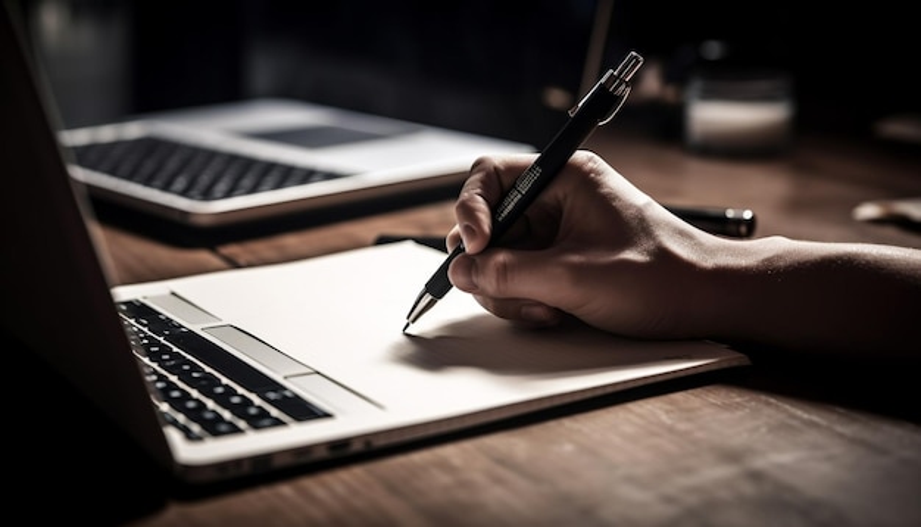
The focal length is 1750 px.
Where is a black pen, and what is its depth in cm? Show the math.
Pixel: (542, 170)
Endpoints: (403, 329), (642, 58)
Apparent span = √((642 - 403)² + (329 - 58)²) = 361 px
Physical span ≈ 15.8 cm
Distance = focal length · physical span / apparent span = 1750 · 15.8 / 361 = 76.6 cm
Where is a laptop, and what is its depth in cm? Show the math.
Pixel: (262, 158)
Endpoints: (72, 158), (531, 149)
Apparent span = √((531 - 72)² + (158 - 149)²) = 459 px
Physical span ≈ 28.2 cm
Distance = focal length · physical span / apparent span = 1750 · 28.2 / 459 = 107.5 cm
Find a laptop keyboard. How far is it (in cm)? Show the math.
Pixel: (193, 170)
Endpoints: (75, 155), (343, 175)
Apparent span = √((343 - 75)² + (175 - 155)²) = 269 px
Physical span ≈ 15.9 cm
Distance = focal length · physical span / apparent span = 1750 · 15.9 / 269 = 103.4 cm
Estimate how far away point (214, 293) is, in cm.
80.6
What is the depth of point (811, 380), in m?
0.73
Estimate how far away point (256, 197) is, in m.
0.96
